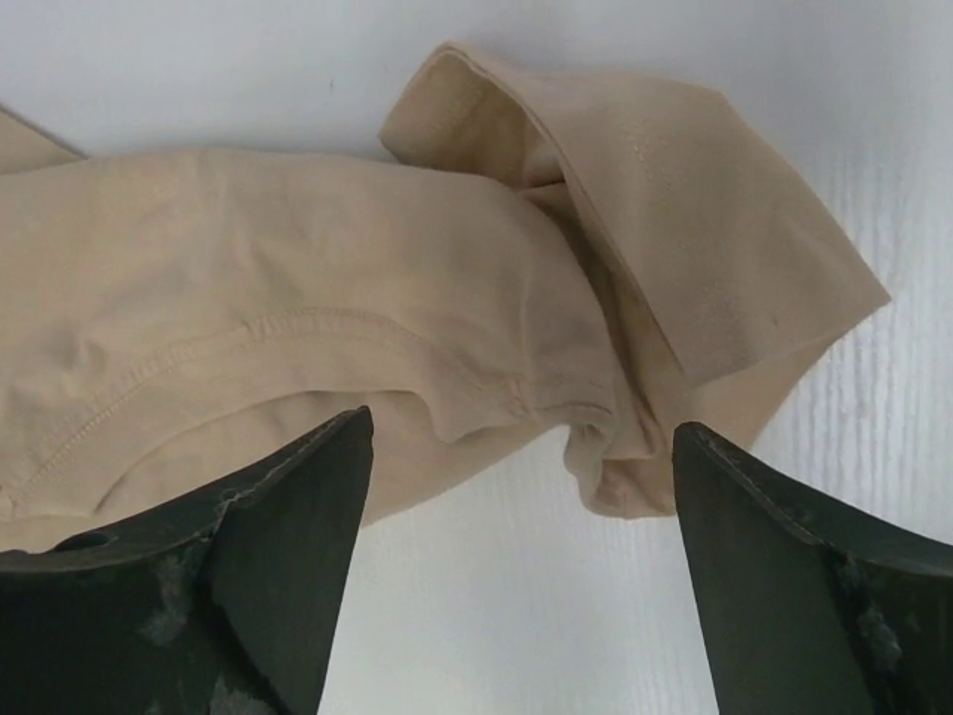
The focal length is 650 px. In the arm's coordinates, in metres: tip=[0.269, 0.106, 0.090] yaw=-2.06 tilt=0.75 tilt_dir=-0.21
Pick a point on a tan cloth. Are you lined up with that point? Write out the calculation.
Tan cloth: at (596, 276)
Spot straight below the gripper: (543, 408)
Offset right in the picture ≈ 0.010 m
Offset up in the picture ≈ 0.035 m
Picture right, in the arm's axes = (cos(yaw), sin(yaw)) = (cos(-2.06), sin(-2.06)) = (-0.470, -0.883)
Picture up, in the arm's axes = (-sin(yaw), cos(yaw)) = (0.883, -0.470)
Move = offset right × picture right + offset up × picture up = 0.010 × (-0.470, -0.883) + 0.035 × (0.883, -0.470) = (0.026, -0.025) m
Target = tip + move = (0.269, 0.106) + (0.026, -0.025) = (0.295, 0.081) m
Length of the move = √(0.026² + (-0.025)²) = 0.036 m
Lined up (within 0.02 m)? 0.036 ≥ 0.02, so no
